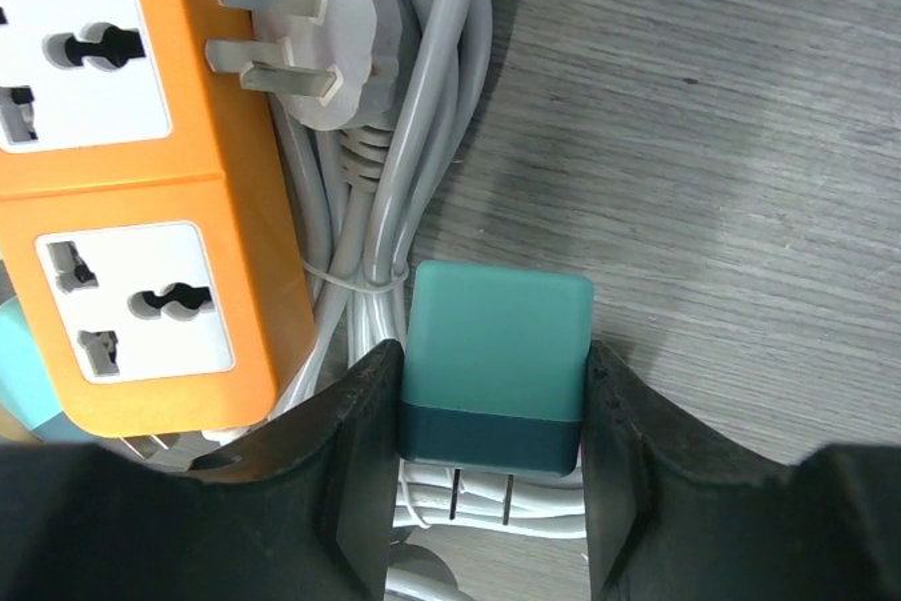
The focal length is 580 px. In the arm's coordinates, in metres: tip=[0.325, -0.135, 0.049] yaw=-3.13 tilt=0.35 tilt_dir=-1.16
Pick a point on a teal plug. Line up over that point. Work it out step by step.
Teal plug: at (497, 348)
Where the gripper would land: (485, 353)
Error right in the picture ~ 0.005 m
Error up in the picture ~ 0.017 m
Picture right, in the arm's axes = (cos(yaw), sin(yaw)) = (cos(-3.13), sin(-3.13)) = (-1.000, -0.012)
Picture up, in the arm's axes = (-sin(yaw), cos(yaw)) = (0.012, -1.000)
Move = error right * picture right + error up * picture up = 0.005 * (-1.000, -0.012) + 0.017 * (0.012, -1.000) = (-0.005, -0.017) m
New position = tip + move = (0.325, -0.135) + (-0.005, -0.017) = (0.320, -0.152) m
Length of the move = sqrt((-0.005)**2 + (-0.017)**2) = 0.018 m
Already lined up (within 0.02 m)? 0.018 < 0.02, so yes
